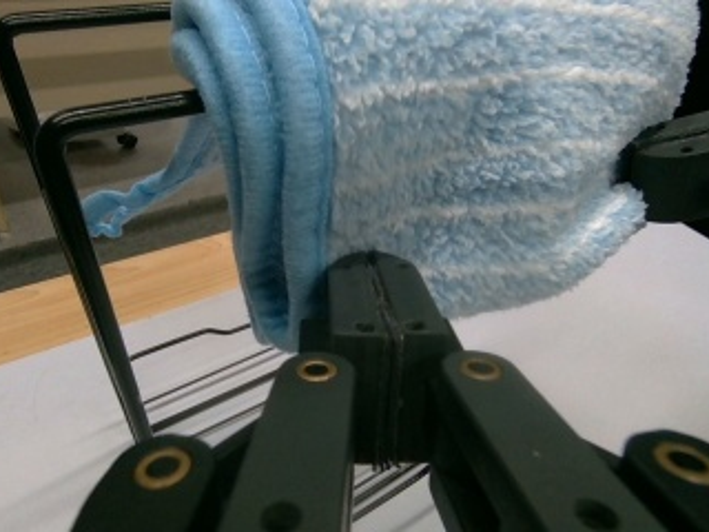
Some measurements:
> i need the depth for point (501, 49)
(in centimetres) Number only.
10.8
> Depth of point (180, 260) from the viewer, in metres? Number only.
0.444
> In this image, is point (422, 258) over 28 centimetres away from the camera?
Nope.
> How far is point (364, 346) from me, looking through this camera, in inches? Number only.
3.0
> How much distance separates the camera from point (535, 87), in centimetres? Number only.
10.6
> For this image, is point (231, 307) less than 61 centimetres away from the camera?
Yep.
